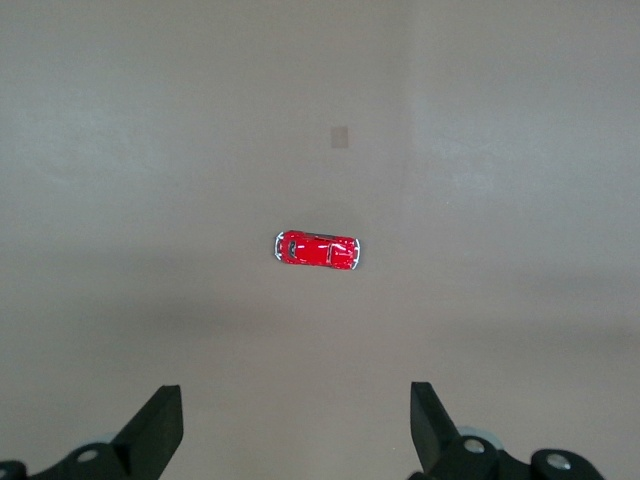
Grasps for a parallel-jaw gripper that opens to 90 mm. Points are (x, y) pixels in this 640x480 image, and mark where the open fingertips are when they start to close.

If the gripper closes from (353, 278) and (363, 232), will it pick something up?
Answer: No

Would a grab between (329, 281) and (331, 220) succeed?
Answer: Yes

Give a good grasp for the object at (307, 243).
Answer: [[315, 270], [318, 227]]

